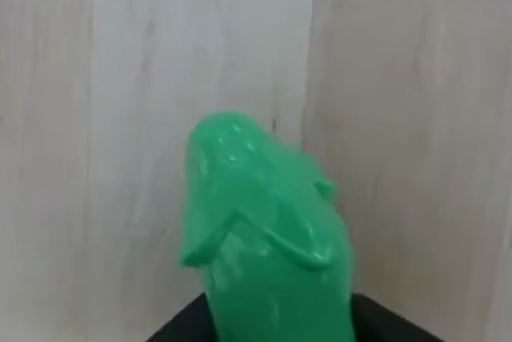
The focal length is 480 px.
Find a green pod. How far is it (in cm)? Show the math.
Position in the image: (269, 320)
Opposite edges: (208, 307), (350, 300)
Size in pixels = sqrt((350 - 208)^2 + (307 - 300)^2) = 142 px
Real size ≈ 2.6 cm
Distance = focal length * real size / size in pixels = 480 * 2.6 / 142 = 8.8 cm
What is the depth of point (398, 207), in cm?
10.7
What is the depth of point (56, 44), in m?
0.100
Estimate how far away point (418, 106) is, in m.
0.103
